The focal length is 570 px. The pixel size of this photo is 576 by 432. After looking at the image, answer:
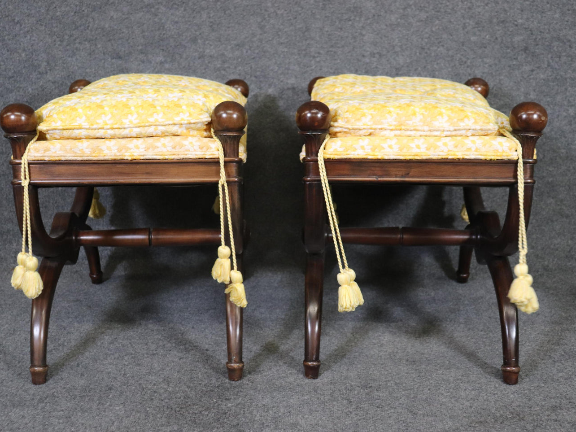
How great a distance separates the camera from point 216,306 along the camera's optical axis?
1.40 meters

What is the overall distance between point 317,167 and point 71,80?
995 mm

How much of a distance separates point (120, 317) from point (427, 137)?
0.81 metres

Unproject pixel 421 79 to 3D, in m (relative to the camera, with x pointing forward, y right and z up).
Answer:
(1.32, 0.31, 0.32)

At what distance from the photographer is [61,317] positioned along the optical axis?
1.31 meters

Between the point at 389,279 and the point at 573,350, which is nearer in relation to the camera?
the point at 573,350

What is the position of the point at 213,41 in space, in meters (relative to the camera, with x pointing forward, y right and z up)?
(1.63, -0.21, 0.50)

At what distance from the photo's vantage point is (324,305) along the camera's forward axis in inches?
55.5

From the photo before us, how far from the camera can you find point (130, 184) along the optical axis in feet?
3.30

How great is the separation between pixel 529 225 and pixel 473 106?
2.71ft

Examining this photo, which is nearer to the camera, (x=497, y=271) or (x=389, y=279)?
(x=497, y=271)

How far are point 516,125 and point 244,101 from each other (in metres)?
0.66

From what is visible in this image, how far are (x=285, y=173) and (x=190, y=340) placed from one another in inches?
25.9

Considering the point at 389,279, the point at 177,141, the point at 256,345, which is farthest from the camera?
the point at 389,279

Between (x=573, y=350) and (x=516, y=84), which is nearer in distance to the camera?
(x=573, y=350)

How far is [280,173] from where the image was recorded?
1693 mm

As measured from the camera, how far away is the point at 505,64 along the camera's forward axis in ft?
5.41

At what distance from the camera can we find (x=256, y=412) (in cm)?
94

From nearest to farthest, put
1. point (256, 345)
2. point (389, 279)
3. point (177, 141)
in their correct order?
1. point (177, 141)
2. point (256, 345)
3. point (389, 279)

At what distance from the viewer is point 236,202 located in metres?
1.02

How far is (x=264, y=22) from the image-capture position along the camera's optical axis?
1636 mm

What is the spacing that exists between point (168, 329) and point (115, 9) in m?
0.94

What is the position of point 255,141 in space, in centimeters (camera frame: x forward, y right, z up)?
(168, -10, 22)
